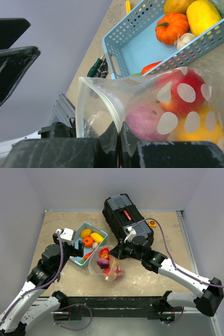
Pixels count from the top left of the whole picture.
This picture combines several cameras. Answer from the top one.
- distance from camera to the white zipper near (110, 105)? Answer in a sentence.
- From the viewpoint of this photo, the white zipper near (110, 105) is 12.2 centimeters away.
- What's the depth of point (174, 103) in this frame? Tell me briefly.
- The image puts point (174, 103) at a depth of 17.7 centimeters.
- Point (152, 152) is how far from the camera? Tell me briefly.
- From the lens, point (152, 152) is about 3.2 centimeters away.
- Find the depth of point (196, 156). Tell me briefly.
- Along the camera's viewing axis, point (196, 156) is 3.1 centimeters out.
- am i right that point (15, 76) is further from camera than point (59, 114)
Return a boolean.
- false
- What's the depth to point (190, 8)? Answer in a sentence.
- Relative to the camera, point (190, 8) sits at a depth of 34.4 centimeters.
